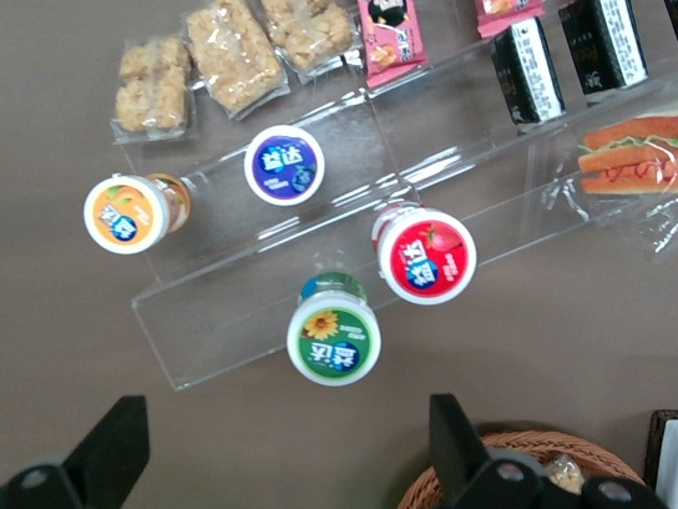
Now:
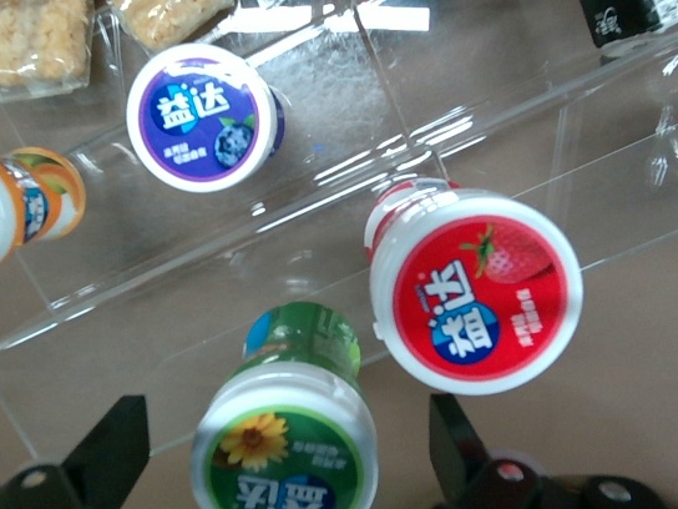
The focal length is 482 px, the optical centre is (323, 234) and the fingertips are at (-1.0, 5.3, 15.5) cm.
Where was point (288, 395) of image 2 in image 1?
[339, 302]
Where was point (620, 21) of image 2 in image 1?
[521, 114]
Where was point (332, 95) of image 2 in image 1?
[351, 147]
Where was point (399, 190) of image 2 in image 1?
[392, 208]
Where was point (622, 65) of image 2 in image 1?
[525, 138]
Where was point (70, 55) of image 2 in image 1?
[177, 113]
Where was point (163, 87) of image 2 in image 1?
[266, 148]
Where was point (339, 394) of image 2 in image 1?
[362, 305]
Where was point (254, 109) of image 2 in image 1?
[315, 161]
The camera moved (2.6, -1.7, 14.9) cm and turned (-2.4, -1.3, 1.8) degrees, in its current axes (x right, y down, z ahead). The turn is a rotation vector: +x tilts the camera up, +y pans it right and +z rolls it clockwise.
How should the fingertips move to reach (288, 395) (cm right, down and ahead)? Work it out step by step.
Same point in image 1: (339, 302)
Lens distortion: small
Corrected for the turn = (339, 302) rotated by (2.4, 1.3, -1.8) degrees = (352, 281)
Shift in y = 281 - 395 = -114 px
Pixels from centre = 281 - 234 = 47 px
Depth = (focal length · move down - pixels from centre · move ahead) / shift = (482 · (-1.7) - 47 · 14.9) / (-114) = (-819.4 - 700.3) / (-114) = -1519.7 / (-114) = 13.3 cm
Right of the camera = (x - centre x) · depth / focal length = (288 - 323) · 13.3 / 482 = -1.0 cm
Down from the camera = (y - centre y) · depth / focal length = (395 - 234) · 13.3 / 482 = 4.4 cm
From the fingertips = (right, down, depth) - fingertips = (-1.0, 4.4, 13.3) - (-1.0, 5.3, 15.5) = (0.0, -0.9, -2.2) cm
Is that point where the fingertips would close? maybe
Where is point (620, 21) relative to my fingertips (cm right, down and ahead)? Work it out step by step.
Same point in image 1: (521, 114)
Lens distortion: small
Corrected for the turn = (521, 114) rotated by (2.4, 1.3, -1.8) degrees = (532, 85)
Shift in x = 532 - 620 = -88 px
Pixels from centre = 532 - 323 = 209 px
Depth = (focal length · move right - pixels from centre · move ahead) / shift = (482 · 2.6 - 209 · 14.9) / (-88) = (1253.2 - 3114.1) / (-88) = -1860.9 / (-88) = 21.1 cm
Right of the camera ≈ 13.2 cm
Down from the camera ≈ -9.4 cm
From the fingertips = (right, down, depth) - fingertips = (13.2, -9.4, 21.1) - (-1.0, 5.3, 15.5) = (14.2, -14.7, 5.6) cm
Is that point where the fingertips would close? no
